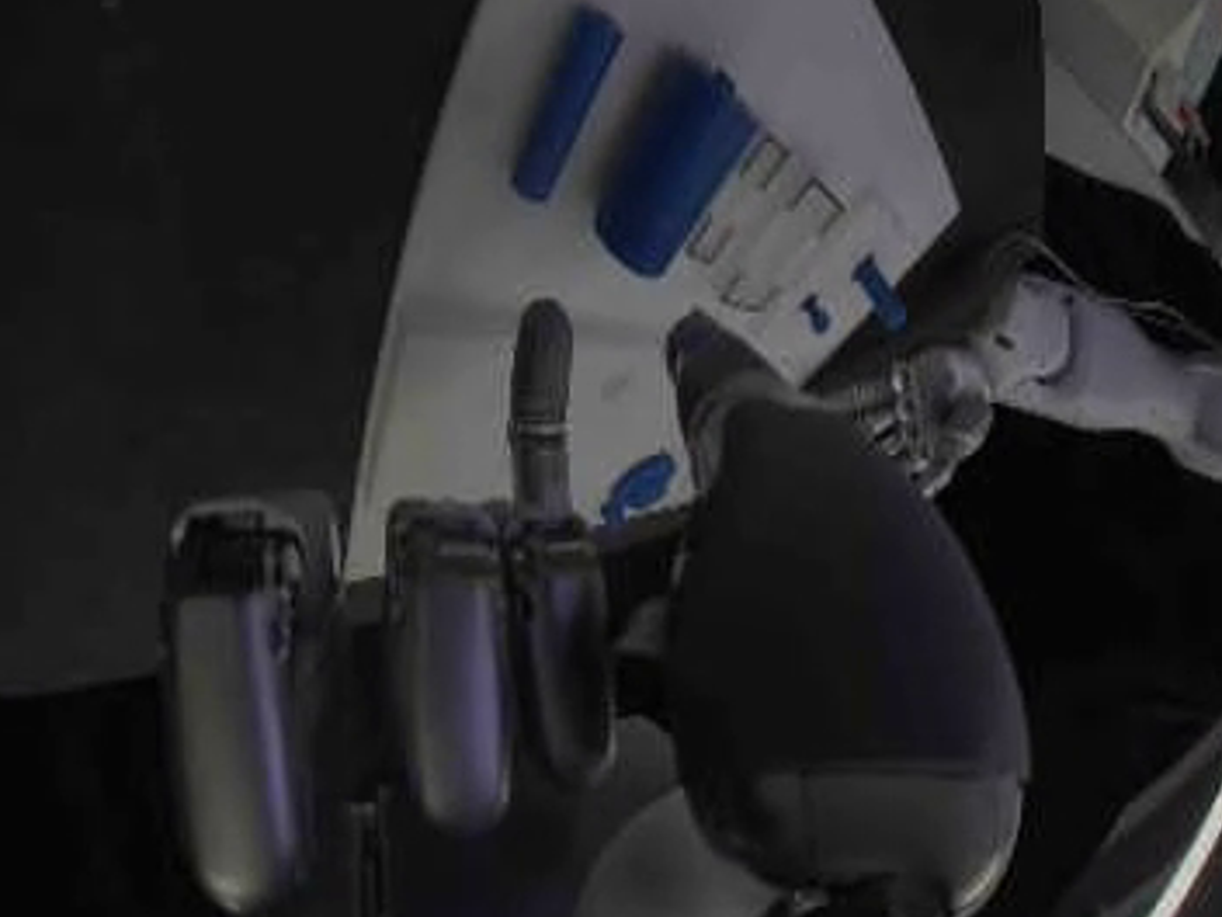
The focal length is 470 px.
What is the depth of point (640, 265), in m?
0.163
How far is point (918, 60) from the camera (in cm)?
17.5
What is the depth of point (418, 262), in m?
0.149
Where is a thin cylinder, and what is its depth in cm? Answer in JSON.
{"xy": [560, 102], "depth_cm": 12.2}
